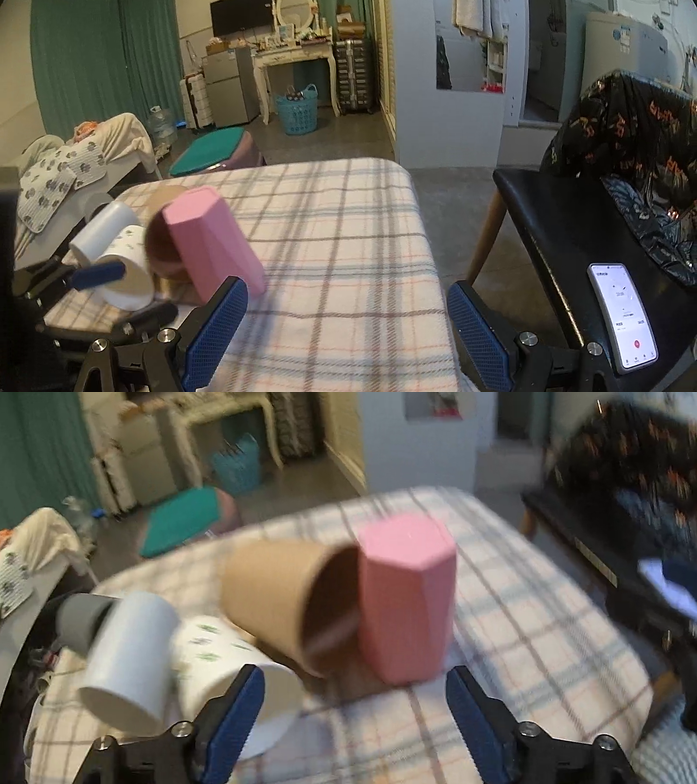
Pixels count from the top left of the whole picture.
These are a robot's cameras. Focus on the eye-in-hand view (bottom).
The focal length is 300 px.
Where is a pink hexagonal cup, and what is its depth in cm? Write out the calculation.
Pixel: (404, 599)
Edge pixels: (360, 599), (455, 598)
Size in pixels = √((455 - 360)² + (599 - 598)²) = 95 px
Real size ≈ 5.2 cm
Depth = focal length · real size / size in pixels = 300 · 5.2 / 95 = 16.4 cm
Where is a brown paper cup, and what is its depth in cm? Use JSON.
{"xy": [287, 604], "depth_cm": 15.6}
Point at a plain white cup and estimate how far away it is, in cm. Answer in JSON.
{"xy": [131, 662], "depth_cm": 15.3}
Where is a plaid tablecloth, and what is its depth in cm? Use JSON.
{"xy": [535, 647], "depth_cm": 19.5}
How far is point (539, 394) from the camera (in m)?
1.204
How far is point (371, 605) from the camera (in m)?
0.162
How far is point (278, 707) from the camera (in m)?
0.165
